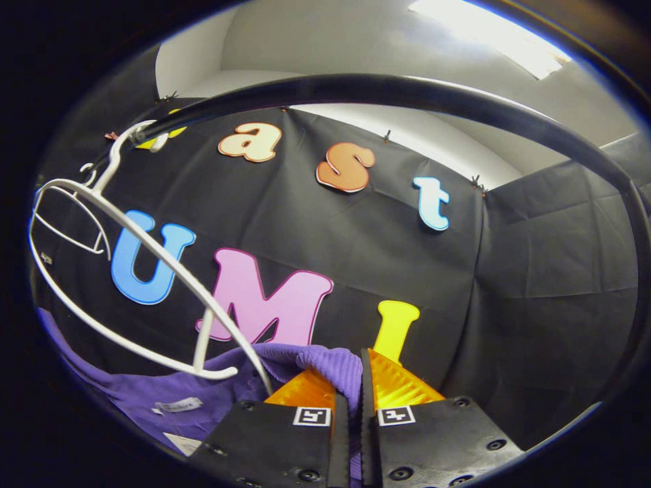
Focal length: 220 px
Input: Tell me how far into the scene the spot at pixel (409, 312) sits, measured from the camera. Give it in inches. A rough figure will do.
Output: ~24 in.
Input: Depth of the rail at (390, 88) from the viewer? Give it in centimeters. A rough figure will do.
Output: ~7 cm.
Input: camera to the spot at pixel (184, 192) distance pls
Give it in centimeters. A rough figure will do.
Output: ~55 cm.
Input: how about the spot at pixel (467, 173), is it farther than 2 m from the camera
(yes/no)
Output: No.
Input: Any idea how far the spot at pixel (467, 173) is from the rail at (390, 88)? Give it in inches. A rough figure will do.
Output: ~49 in.
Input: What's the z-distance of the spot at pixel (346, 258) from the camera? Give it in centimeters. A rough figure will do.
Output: ~62 cm.
